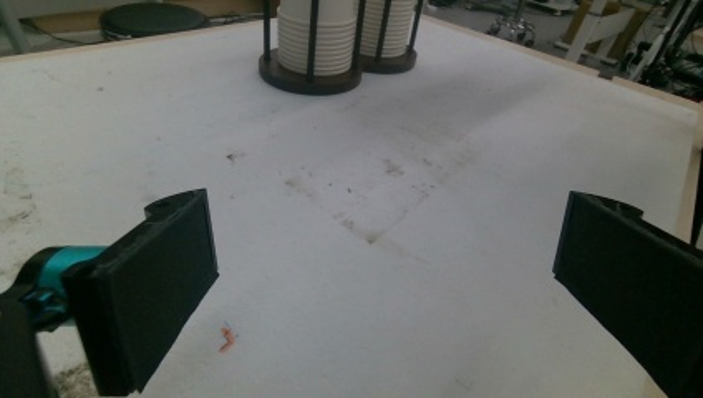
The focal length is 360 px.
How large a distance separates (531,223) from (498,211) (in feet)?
0.072

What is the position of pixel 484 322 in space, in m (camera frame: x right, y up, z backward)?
(0.065, -0.061, -0.176)

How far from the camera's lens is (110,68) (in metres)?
0.338

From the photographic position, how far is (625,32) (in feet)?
8.127

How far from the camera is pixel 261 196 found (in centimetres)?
22.7

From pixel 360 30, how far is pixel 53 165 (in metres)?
0.280

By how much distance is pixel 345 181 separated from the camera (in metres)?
0.248

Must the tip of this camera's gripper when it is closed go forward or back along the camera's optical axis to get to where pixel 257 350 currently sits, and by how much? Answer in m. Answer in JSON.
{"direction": "forward", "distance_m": 0.039}

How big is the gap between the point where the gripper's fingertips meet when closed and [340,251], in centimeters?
9.0

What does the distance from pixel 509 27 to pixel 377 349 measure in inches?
126.56

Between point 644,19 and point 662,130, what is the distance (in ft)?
9.458

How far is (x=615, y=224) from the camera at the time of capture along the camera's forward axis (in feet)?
0.221

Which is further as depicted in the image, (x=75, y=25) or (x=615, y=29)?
(x=615, y=29)

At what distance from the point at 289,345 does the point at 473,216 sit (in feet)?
0.474

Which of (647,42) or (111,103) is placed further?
(647,42)

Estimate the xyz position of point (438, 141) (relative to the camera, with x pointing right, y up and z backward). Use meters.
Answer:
(0.074, 0.049, -0.306)

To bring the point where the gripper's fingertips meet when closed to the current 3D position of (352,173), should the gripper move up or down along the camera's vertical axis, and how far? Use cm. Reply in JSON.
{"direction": "up", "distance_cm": 2.6}

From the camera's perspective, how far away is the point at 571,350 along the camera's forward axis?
170 millimetres

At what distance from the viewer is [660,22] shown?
2444mm

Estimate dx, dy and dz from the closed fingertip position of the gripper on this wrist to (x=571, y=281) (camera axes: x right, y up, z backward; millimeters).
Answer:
(40, -11, 33)

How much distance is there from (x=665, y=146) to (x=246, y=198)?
0.404 metres

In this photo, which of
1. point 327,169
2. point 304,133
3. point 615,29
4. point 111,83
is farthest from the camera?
point 615,29

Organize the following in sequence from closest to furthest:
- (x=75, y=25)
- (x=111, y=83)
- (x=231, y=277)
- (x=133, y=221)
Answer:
(x=231, y=277) < (x=133, y=221) < (x=111, y=83) < (x=75, y=25)

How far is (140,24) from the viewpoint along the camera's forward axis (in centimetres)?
100.3

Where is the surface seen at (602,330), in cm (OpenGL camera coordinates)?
(12.7, -6.7, -18.1)

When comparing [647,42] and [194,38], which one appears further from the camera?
[647,42]

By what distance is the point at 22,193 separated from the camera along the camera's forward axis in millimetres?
204
